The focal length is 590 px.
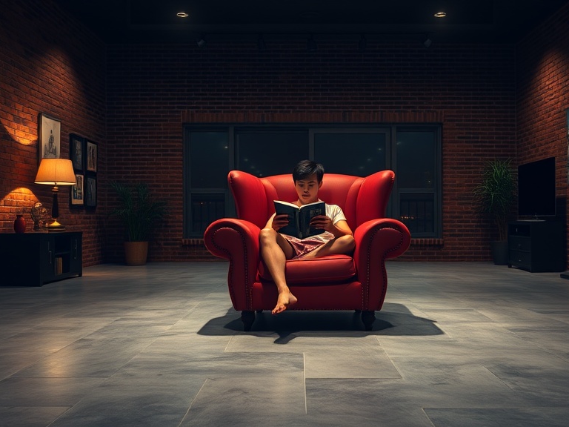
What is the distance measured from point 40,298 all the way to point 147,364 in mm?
2675

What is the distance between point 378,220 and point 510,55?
6648mm

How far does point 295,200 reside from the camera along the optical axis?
13.4 feet

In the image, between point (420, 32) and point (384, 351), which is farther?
point (420, 32)

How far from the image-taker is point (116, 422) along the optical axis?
6.05ft

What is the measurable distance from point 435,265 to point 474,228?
1.14 metres

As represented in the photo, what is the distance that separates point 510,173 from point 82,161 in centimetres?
602

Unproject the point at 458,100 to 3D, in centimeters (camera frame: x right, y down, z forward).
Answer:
(265, -172, 886)

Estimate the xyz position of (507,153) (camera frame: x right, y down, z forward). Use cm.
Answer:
(340, -91, 884)

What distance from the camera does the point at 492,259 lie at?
8797mm

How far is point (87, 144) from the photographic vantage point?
821cm

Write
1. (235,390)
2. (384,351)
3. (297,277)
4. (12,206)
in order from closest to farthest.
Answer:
(235,390) < (384,351) < (297,277) < (12,206)

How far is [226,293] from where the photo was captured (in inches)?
204

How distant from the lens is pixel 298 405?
199 centimetres

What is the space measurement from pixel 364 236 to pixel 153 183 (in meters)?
6.18

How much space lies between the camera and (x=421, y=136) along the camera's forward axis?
9650mm

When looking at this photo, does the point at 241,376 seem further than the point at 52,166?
No

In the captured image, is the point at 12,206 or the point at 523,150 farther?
the point at 523,150

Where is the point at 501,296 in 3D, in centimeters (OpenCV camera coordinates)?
(179, 69, 482)

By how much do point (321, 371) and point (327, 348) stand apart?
17.9 inches

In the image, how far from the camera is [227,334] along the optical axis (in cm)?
330

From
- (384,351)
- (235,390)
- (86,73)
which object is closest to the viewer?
(235,390)

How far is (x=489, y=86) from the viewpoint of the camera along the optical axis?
8868 mm
